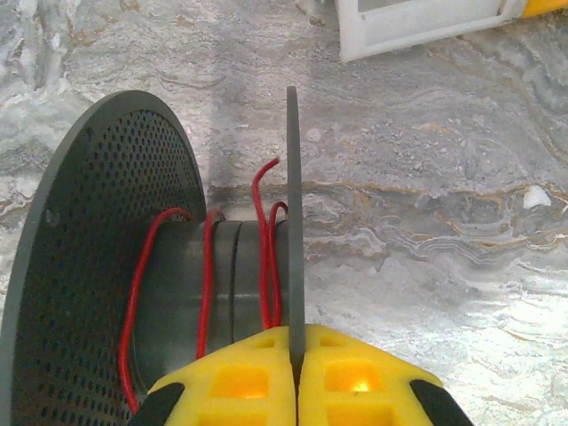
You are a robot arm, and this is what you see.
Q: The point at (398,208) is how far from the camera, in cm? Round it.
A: It's about 27 centimeters away.
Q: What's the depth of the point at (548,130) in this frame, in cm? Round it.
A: Looks like 26 centimeters.
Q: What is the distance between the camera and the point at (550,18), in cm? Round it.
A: 26 centimeters.
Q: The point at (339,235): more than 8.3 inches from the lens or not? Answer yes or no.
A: Yes
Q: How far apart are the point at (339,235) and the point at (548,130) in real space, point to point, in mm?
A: Around 180 millimeters, point to point.
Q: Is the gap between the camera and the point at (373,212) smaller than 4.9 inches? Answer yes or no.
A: No
